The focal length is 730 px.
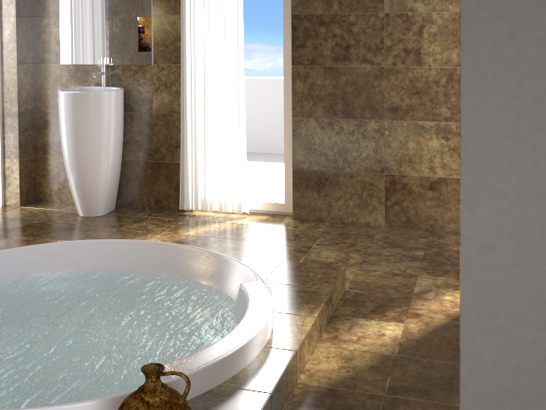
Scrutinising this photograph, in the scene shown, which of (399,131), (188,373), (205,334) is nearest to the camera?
(188,373)

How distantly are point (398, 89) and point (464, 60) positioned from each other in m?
3.88

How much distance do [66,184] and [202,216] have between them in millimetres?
1168

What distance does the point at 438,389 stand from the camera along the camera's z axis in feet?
9.72

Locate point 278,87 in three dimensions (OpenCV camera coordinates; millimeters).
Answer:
(59, -1234, 7682)

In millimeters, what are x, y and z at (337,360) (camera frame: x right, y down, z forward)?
(259, 612, 3190)

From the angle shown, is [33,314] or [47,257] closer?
[33,314]

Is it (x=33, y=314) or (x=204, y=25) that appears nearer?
(x=33, y=314)

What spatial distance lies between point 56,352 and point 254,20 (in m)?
17.4

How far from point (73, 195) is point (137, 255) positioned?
1488mm

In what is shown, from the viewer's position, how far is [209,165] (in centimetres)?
525

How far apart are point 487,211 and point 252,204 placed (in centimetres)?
438

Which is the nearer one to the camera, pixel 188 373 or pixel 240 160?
pixel 188 373

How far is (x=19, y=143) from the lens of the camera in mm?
5497

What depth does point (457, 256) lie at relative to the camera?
4446 mm

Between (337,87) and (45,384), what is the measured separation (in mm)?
2812

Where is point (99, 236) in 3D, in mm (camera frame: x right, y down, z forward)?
(-1122, 192, 4869)

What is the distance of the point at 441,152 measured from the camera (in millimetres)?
4819

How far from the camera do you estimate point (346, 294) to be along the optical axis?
153 inches

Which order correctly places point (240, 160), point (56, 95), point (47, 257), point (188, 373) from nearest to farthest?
1. point (188, 373)
2. point (47, 257)
3. point (240, 160)
4. point (56, 95)

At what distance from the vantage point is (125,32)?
5.24 meters

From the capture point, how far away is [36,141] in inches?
224

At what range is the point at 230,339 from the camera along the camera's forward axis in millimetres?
2871
